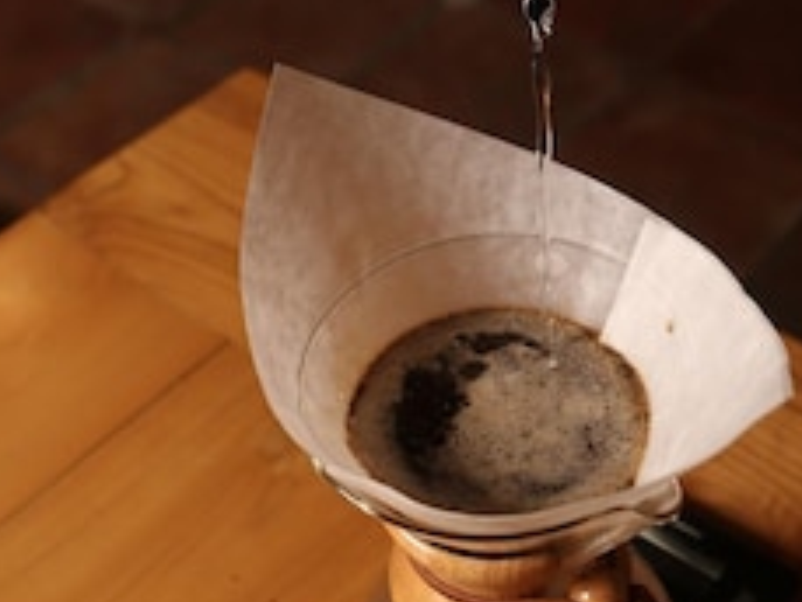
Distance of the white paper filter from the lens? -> 76.5 centimeters.
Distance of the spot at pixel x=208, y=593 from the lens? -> 83.2 centimeters.
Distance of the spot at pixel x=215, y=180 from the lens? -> 103.5 centimeters.
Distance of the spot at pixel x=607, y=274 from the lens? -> 75.2 centimeters.
